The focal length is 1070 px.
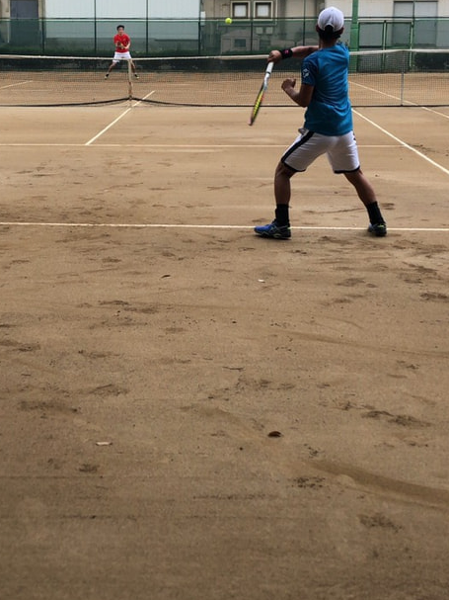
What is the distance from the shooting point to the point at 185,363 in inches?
235

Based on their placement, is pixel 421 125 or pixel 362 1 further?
pixel 362 1

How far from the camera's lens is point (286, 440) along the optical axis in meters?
4.93

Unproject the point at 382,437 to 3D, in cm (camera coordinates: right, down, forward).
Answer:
(72, 62, 499)

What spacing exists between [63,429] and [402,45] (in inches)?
1776

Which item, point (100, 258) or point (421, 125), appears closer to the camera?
point (100, 258)

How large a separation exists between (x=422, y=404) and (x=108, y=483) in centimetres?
178

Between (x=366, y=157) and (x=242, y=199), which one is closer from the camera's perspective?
(x=242, y=199)

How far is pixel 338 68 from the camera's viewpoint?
29.8 ft

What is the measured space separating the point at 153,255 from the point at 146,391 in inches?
129

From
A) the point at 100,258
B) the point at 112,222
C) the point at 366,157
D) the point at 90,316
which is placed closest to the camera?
the point at 90,316

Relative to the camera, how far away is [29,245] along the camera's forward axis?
29.5 feet

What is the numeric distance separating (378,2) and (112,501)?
1991 inches

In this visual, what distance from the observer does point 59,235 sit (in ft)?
30.9

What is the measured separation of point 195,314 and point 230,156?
27.9 ft

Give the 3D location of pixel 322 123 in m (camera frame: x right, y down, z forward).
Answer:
(0.83, -1.50, 9.12)

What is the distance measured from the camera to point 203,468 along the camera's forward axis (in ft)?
15.1

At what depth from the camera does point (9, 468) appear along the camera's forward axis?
14.9 feet

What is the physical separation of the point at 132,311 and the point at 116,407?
1.79 m

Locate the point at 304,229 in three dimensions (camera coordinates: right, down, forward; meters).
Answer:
(0.73, -0.64, 9.87)

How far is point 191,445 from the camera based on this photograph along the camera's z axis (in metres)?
4.85

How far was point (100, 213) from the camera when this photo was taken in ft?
34.7

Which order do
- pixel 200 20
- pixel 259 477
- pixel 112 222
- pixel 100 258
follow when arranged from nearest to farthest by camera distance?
pixel 259 477 < pixel 100 258 < pixel 112 222 < pixel 200 20
